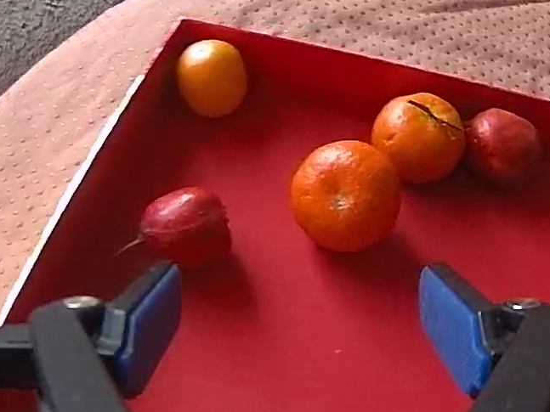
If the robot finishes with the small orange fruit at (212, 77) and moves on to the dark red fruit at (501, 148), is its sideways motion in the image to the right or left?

right

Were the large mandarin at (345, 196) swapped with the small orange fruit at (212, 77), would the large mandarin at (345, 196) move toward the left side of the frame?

yes

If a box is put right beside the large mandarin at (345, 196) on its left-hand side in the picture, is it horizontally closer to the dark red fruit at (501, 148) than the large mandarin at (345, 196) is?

no

